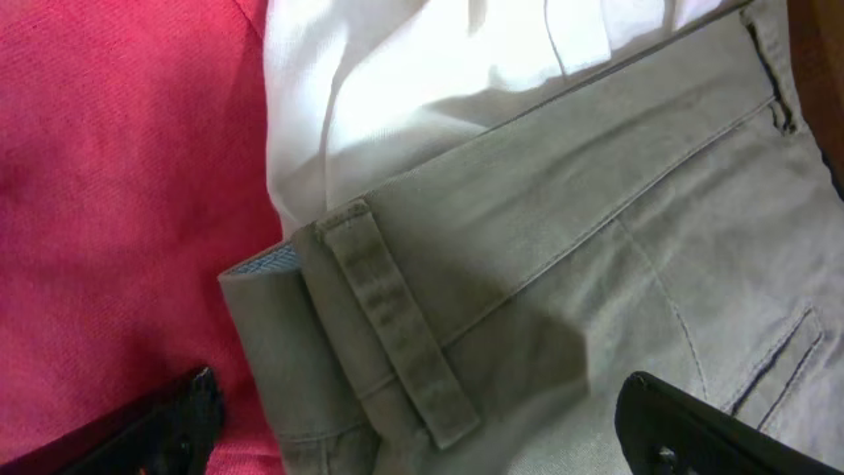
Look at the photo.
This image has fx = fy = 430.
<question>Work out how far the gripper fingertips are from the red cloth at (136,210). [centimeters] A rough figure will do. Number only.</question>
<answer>7</answer>
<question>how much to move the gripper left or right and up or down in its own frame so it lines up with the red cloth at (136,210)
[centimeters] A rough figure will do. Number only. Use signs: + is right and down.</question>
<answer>[-6, -4]</answer>
